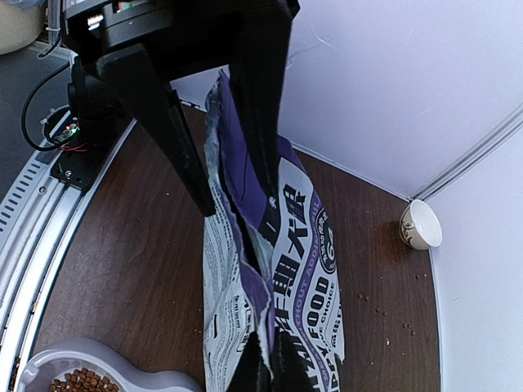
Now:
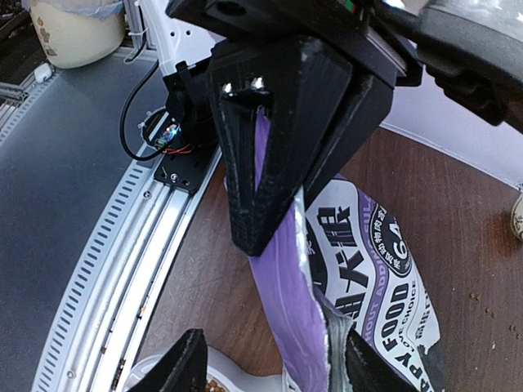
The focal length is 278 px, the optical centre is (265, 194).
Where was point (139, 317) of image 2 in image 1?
[32, 313]
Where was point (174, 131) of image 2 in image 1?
[73, 130]
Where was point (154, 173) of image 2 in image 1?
[51, 169]
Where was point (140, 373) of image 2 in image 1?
[33, 368]
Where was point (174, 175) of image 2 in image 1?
[69, 172]
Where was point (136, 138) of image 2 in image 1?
[37, 133]
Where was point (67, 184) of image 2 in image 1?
out of view
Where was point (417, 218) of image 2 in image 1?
hidden
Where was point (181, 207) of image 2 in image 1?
[74, 204]
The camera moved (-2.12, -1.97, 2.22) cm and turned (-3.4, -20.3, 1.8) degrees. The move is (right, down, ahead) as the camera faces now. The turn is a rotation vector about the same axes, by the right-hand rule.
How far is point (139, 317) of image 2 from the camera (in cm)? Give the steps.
Match in image 1: (32, 313)
Lens distortion: too large to triangulate
Estimated depth ~ 29.6 cm
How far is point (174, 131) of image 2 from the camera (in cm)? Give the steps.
Match in image 1: (73, 130)
Lens distortion: too large to triangulate
Estimated depth ~ 43.1 cm
